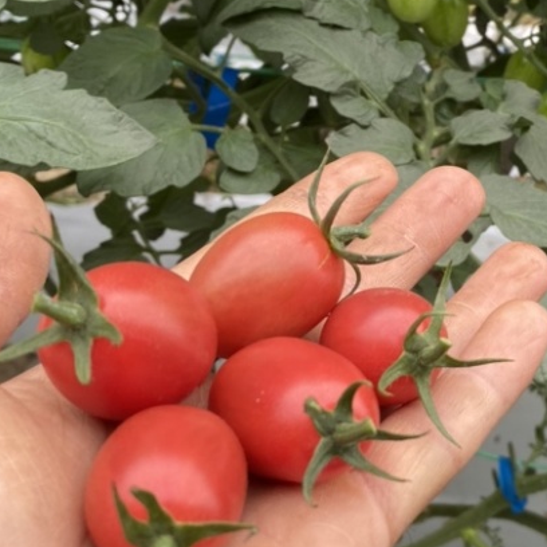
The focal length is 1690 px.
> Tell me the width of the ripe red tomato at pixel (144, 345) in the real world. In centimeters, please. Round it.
3
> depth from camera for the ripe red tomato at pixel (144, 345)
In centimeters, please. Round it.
35
